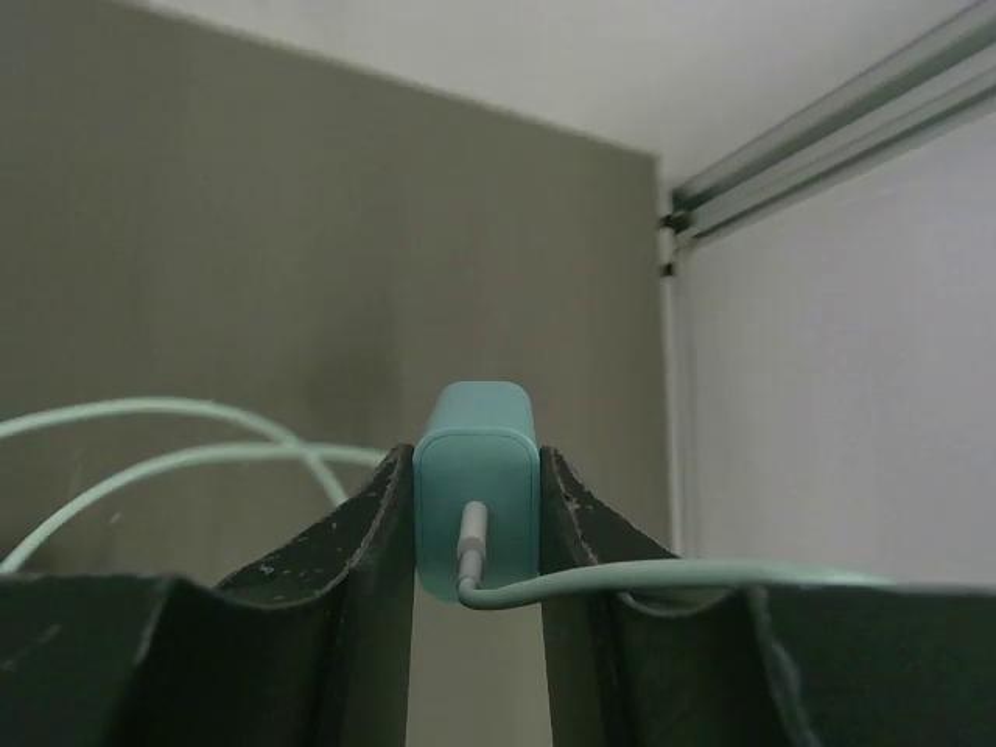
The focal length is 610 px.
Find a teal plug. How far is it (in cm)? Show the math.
Pixel: (475, 452)
Edge pixels: (414, 490), (539, 490)
Apparent span = 539 − 414 = 125 px
Real span ≈ 2.4 cm
Distance = focal length × real span ÷ apparent span = 610 × 2.4 ÷ 125 = 11.7 cm
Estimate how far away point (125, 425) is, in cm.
20.4
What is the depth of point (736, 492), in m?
0.334
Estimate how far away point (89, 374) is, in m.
0.202
